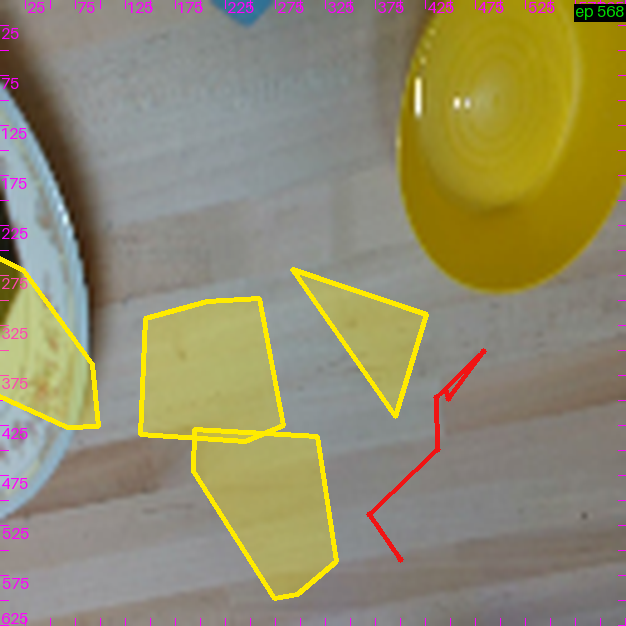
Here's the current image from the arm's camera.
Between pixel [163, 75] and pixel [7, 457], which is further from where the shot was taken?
pixel [7, 457]

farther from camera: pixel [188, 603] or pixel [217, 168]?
pixel [188, 603]

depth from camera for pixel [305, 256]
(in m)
~0.349 m

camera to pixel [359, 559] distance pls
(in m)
~0.433 m

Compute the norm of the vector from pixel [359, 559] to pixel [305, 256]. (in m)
~0.182 m

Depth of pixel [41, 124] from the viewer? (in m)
~0.319 m

